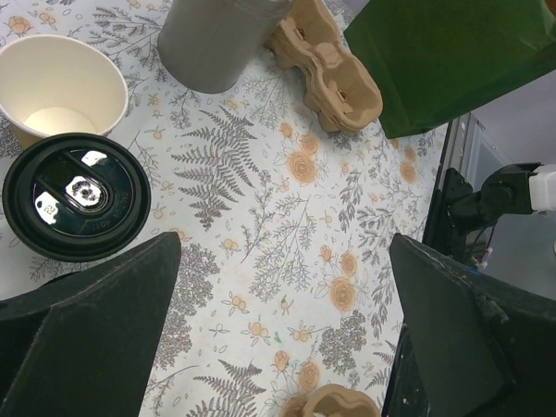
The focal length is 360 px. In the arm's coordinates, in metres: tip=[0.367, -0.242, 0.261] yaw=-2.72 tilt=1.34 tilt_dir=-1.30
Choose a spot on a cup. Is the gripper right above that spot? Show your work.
Cup: at (60, 85)
Where the gripper would land: (151, 307)
Error right in the picture ~ -0.115 m
Error up in the picture ~ 0.169 m
Picture right, in the arm's axes = (cos(yaw), sin(yaw)) = (cos(-2.72), sin(-2.72)) = (-0.912, -0.409)
Picture up, in the arm's axes = (-sin(yaw), cos(yaw)) = (0.409, -0.912)
Move = error right * picture right + error up * picture up = -0.115 * (-0.912, -0.409) + 0.169 * (0.409, -0.912) = (0.174, -0.107) m
Target = tip + move = (0.367, -0.242) + (0.174, -0.107) = (0.541, -0.349) m
Length of the move = sqrt(0.174**2 + (-0.107)**2) = 0.204 m
Lined up (within 0.02 m)? 0.204 >= 0.02, so no
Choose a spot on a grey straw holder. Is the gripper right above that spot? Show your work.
Grey straw holder: at (216, 27)
Where the gripper would land: (151, 307)
Error right in the picture ~ -0.003 m
Error up in the picture ~ 0.249 m
Picture right, in the arm's axes = (cos(yaw), sin(yaw)) = (cos(-2.72), sin(-2.72)) = (-0.912, -0.409)
Picture up, in the arm's axes = (-sin(yaw), cos(yaw)) = (0.409, -0.912)
Move = error right * picture right + error up * picture up = -0.003 * (-0.912, -0.409) + 0.249 * (0.409, -0.912) = (0.105, -0.226) m
Target = tip + move = (0.367, -0.242) + (0.105, -0.226) = (0.472, -0.468) m
Length of the move = sqrt(0.105**2 + (-0.226)**2) = 0.249 m
Lined up (within 0.02 m)? 0.249 >= 0.02, so no
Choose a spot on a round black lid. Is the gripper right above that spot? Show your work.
Round black lid: at (77, 190)
Where the gripper would land: (151, 307)
Error right in the picture ~ -0.080 m
Error up in the picture ~ 0.056 m
Picture right, in the arm's axes = (cos(yaw), sin(yaw)) = (cos(-2.72), sin(-2.72)) = (-0.912, -0.409)
Picture up, in the arm's axes = (-sin(yaw), cos(yaw)) = (0.409, -0.912)
Move = error right * picture right + error up * picture up = -0.080 * (-0.912, -0.409) + 0.056 * (0.409, -0.912) = (0.096, -0.018) m
Target = tip + move = (0.367, -0.242) + (0.096, -0.018) = (0.463, -0.260) m
Length of the move = sqrt(0.096**2 + (-0.018)**2) = 0.098 m
Lined up (within 0.02 m)? 0.098 >= 0.02, so no
